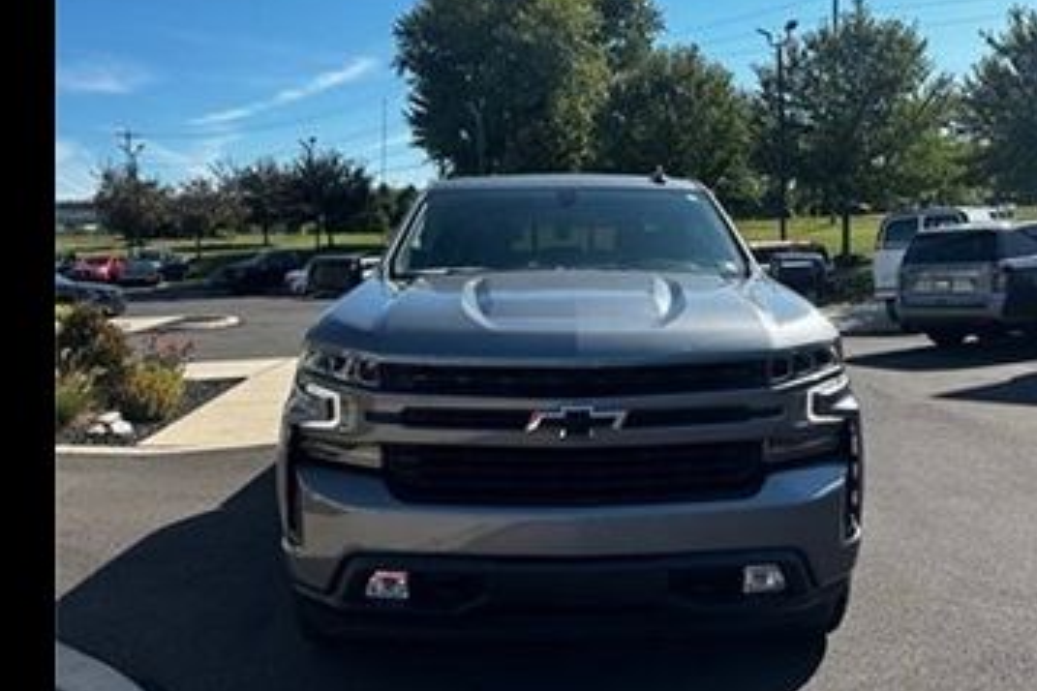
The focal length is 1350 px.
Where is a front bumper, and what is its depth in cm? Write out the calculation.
Position in the image: (570, 555)
Edge pixels: (286, 550), (855, 555)
Span in the image = √((855 - 286)² + (555 - 550)²) = 569 px
Real span ≈ 196.1 cm
Distance from the camera = focal length · real span / span in the image = 1350 · 196.1 / 569 = 465.3 cm
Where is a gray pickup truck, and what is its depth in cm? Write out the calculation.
Position in the image: (567, 425)
Edge pixels: (283, 431), (858, 419)
Span in the image = √((858 - 283)² + (431 - 419)²) = 575 px
Real span ≈ 204.0 cm
Distance from the camera = focal length · real span / span in the image = 1350 · 204.0 / 575 = 479.0 cm
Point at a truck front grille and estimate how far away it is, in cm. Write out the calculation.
Position in the image: (573, 378)
Edge pixels: (381, 381), (768, 378)
Span in the image = √((768 - 381)² + (381 - 378)²) = 387 px
Real span ≈ 135.9 cm
Distance from the camera = focal length · real span / span in the image = 1350 · 135.9 / 387 = 474.1 cm
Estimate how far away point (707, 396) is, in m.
4.807
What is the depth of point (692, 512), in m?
4.687
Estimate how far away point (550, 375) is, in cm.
474.2
